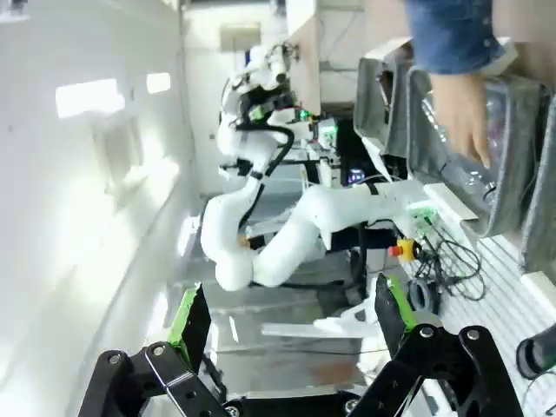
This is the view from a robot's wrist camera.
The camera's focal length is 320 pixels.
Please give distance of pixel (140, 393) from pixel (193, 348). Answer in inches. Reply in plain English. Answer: Somewhere around 1.2in.
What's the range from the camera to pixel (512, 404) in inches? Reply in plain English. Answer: Maybe 2.3in.
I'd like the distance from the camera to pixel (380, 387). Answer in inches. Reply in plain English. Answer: The depth is 2.9in.
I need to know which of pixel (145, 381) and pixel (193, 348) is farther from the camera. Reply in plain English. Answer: Pixel (193, 348) sits farther back.
